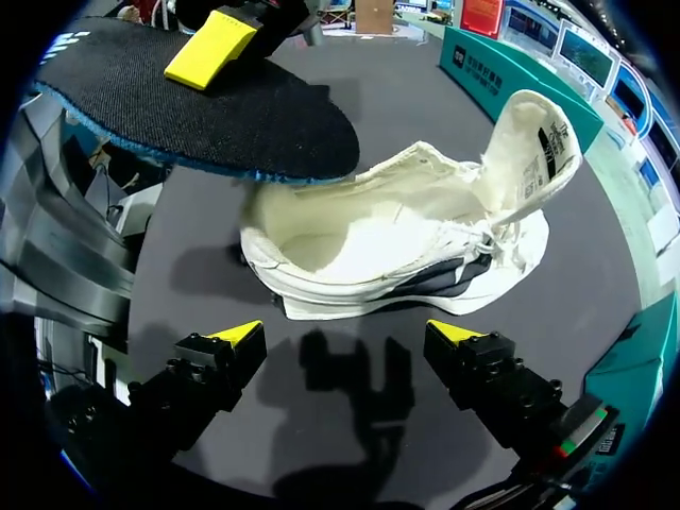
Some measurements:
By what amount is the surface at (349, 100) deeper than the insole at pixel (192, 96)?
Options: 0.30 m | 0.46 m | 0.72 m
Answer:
0.30 m
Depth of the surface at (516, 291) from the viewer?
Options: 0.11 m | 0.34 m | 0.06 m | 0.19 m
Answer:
0.19 m
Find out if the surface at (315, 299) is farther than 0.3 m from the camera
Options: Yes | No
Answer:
No
